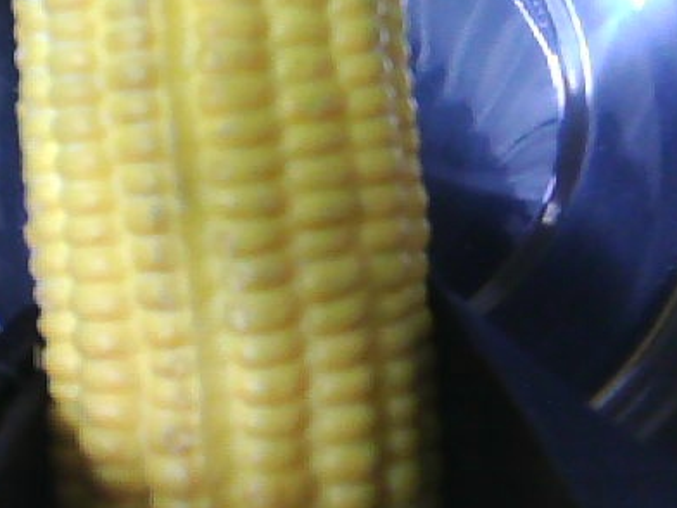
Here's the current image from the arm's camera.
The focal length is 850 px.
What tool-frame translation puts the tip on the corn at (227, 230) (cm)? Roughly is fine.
Reaching the corn means the fingers travel 0 cm left, 3 cm up and 2 cm back.
